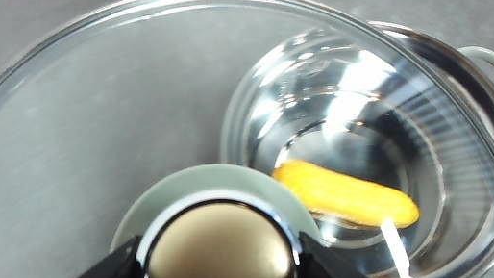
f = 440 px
**Determine the physical width of the corn. I need it in centimeters. Leave out the unit.**
3.9

**Say which is more distant from the camera: the lid near (x=112, y=106) or the corn.**
lid

**What length does the corn have (centimeters)? Leave out the unit.**
13.2

